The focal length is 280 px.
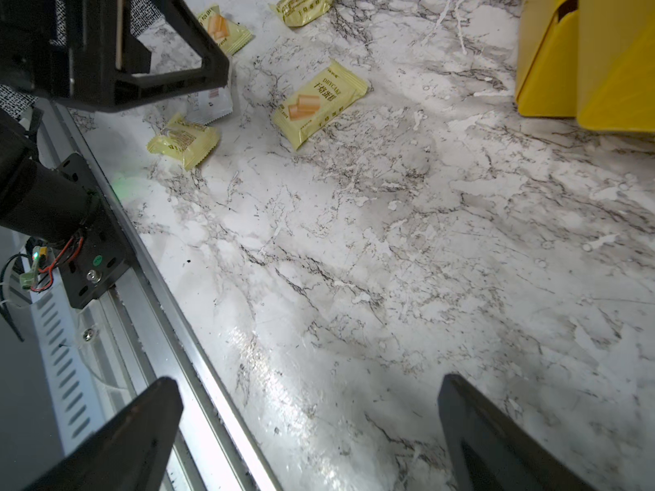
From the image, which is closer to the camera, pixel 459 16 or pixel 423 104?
pixel 423 104

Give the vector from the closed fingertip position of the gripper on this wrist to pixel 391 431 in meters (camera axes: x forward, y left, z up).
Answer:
(0.076, -0.044, -0.056)

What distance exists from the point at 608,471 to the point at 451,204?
0.154 m

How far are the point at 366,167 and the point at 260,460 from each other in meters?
0.219

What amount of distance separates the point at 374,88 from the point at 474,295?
201 millimetres

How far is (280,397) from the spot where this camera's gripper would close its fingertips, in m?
0.110

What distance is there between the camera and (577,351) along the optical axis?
168 millimetres

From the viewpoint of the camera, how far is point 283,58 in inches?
12.74

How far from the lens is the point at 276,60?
1.067ft

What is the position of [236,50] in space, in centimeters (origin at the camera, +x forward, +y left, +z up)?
(33.3, 11.6, 22.9)

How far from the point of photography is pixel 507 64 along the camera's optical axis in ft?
0.820

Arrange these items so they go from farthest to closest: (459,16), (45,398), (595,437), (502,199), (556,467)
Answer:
(459,16)
(45,398)
(502,199)
(595,437)
(556,467)

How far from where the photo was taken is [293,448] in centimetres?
17.9

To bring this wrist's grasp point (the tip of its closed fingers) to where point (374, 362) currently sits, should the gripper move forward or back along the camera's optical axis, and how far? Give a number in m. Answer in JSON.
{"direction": "forward", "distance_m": 0.091}

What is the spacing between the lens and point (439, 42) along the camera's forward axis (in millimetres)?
278

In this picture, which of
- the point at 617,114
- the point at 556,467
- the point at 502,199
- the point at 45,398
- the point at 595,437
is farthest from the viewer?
the point at 45,398

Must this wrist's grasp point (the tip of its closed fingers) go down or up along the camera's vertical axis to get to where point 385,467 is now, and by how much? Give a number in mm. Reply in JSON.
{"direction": "down", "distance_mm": 72}

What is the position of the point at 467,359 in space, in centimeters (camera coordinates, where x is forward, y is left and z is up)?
(17.7, -8.5, -6.5)

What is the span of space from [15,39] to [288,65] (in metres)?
0.268

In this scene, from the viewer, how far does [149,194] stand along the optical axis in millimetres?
291

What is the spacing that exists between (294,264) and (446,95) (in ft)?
0.642

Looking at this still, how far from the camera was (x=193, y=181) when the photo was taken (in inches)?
11.12

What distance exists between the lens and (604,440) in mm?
153

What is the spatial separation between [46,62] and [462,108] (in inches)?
10.73

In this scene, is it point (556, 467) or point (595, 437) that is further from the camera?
point (595, 437)

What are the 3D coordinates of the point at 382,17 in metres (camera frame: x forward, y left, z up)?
(0.310, -0.061, 0.241)

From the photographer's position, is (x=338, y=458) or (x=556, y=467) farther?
(x=338, y=458)
